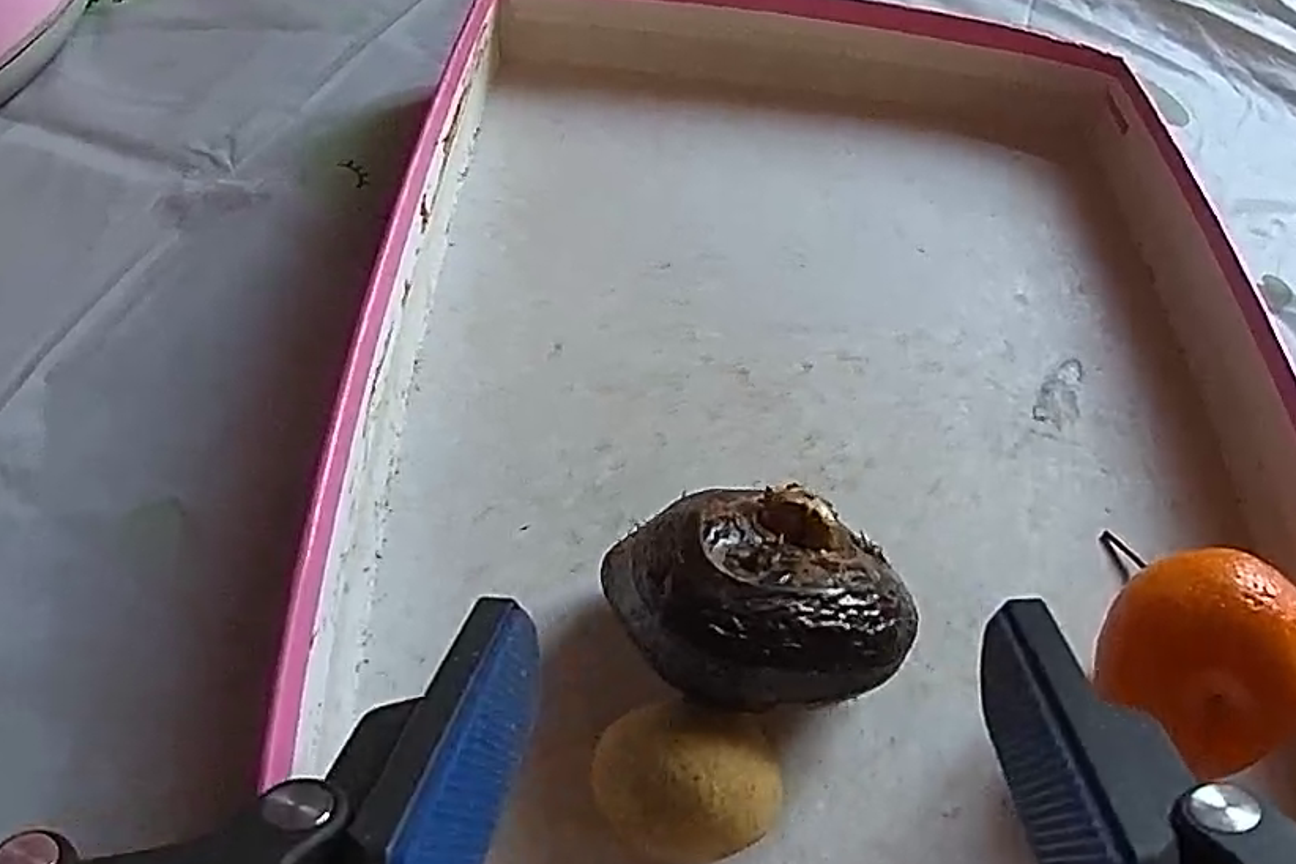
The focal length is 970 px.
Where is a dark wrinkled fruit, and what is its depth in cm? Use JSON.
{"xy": [748, 598], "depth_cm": 13.1}
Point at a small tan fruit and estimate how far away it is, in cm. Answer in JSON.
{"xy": [686, 784], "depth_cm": 12.4}
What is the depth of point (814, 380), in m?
0.205
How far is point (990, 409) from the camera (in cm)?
20.9
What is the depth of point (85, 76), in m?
0.248
